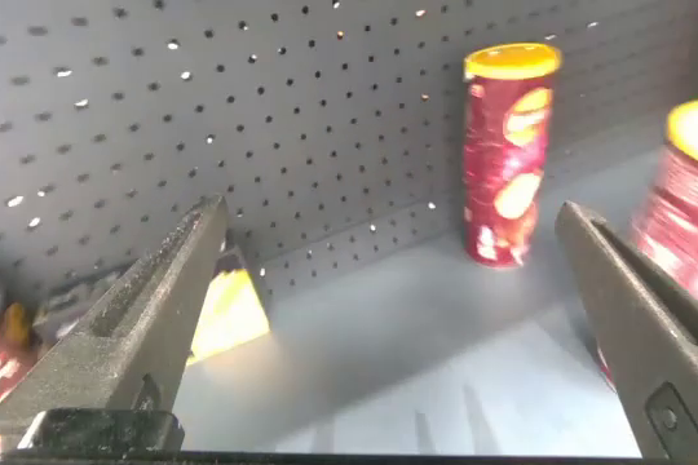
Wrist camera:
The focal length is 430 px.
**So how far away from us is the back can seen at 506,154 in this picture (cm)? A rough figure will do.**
37cm.

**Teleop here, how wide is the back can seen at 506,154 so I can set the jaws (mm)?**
77mm.

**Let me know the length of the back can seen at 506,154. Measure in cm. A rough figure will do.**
21cm.

